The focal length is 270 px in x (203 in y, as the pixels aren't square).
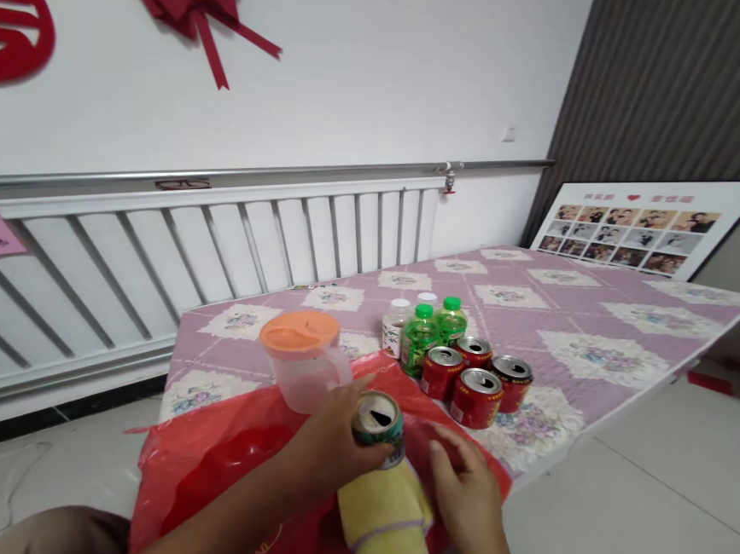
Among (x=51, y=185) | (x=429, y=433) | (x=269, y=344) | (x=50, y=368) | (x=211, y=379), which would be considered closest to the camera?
(x=269, y=344)

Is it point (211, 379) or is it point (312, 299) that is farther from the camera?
point (312, 299)

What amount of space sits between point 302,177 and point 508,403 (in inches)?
36.96

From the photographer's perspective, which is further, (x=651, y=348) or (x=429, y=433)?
(x=651, y=348)

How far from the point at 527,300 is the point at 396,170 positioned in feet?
2.459

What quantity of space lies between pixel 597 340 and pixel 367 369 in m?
0.547

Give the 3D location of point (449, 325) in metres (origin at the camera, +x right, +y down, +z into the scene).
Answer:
(0.158, 0.128, 0.565)

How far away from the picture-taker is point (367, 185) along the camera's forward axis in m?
0.934

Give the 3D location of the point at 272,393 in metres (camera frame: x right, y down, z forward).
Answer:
(-0.192, 0.300, 0.515)

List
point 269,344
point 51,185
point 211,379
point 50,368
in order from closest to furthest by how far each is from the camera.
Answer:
point 269,344, point 211,379, point 51,185, point 50,368

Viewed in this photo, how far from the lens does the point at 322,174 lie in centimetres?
91.5

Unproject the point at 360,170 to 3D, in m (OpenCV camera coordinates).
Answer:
(-0.039, -0.510, 0.955)

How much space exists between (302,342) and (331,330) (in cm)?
5.0

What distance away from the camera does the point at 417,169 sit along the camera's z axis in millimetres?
1051

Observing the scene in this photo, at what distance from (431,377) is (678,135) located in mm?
1499

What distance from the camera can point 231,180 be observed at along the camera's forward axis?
2.528ft

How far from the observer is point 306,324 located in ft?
1.418

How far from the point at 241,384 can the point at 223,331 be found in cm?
25.3

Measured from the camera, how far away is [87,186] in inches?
24.90

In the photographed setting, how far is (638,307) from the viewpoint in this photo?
0.828m

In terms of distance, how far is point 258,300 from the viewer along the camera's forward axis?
2.979ft

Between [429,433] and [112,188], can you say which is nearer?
[429,433]

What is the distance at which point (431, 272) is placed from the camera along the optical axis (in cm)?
111.8
